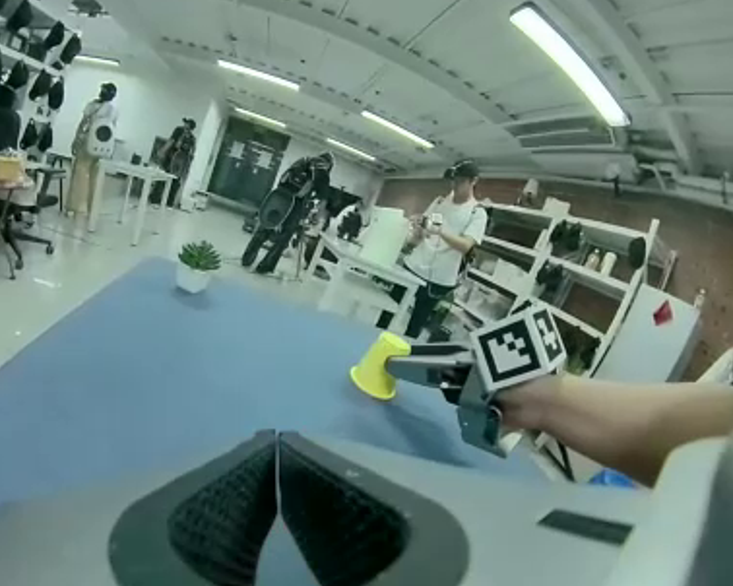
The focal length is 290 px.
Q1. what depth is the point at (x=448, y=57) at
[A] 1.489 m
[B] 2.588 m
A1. B

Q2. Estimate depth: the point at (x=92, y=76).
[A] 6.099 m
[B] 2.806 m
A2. B

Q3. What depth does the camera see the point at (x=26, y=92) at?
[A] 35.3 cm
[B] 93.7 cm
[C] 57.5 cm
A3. B

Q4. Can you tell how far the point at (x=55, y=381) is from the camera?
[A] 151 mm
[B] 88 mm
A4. A

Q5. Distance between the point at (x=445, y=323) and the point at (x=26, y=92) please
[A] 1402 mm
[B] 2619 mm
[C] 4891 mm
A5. C

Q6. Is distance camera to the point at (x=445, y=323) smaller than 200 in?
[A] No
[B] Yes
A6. B

